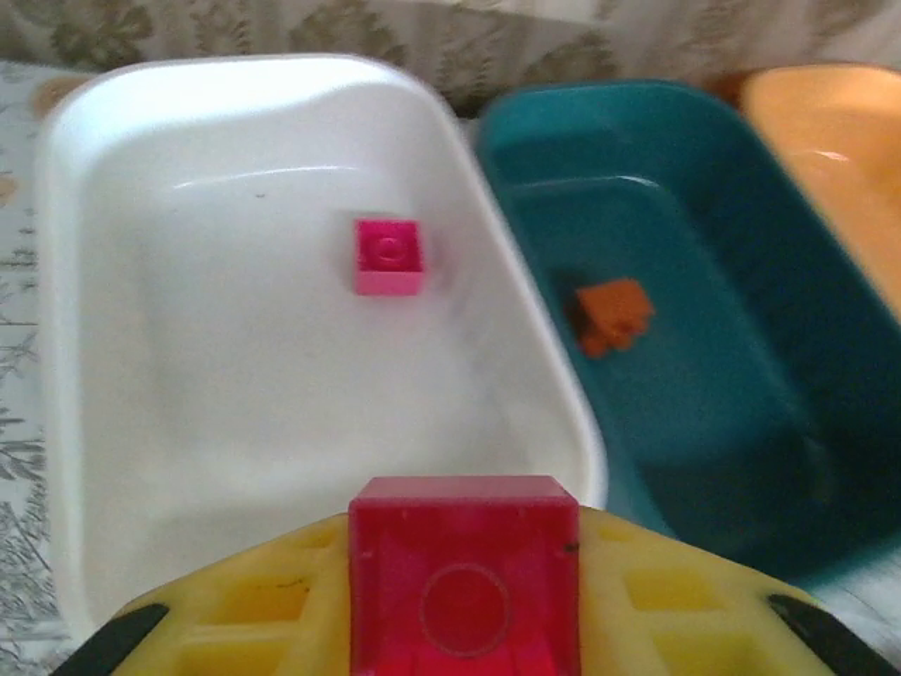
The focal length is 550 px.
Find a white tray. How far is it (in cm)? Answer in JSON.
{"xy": [171, 424], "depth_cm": 22.1}
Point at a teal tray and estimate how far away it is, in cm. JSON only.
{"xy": [732, 424], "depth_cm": 27.6}
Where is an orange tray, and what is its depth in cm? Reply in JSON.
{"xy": [831, 141], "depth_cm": 38.2}
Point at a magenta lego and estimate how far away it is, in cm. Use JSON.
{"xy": [462, 558], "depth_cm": 6.9}
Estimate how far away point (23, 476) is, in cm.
20.7
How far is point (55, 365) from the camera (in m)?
0.165
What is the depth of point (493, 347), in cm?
23.5
